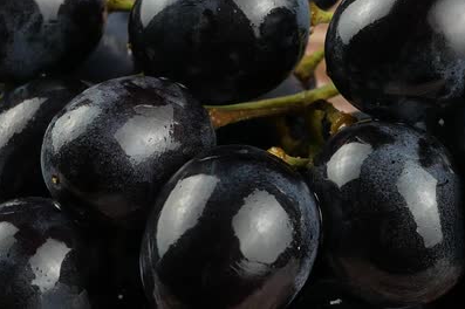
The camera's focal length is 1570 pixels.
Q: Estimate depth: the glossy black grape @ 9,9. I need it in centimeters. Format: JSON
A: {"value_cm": 19.8}
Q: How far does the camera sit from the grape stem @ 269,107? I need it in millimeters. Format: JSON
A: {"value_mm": 201}
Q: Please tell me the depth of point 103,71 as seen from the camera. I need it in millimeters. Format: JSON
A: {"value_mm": 219}
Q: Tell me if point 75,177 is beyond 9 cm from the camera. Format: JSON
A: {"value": true}
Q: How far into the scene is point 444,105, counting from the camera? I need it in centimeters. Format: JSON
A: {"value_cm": 18.4}
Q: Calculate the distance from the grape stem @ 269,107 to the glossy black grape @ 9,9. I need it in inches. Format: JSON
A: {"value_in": 1.4}
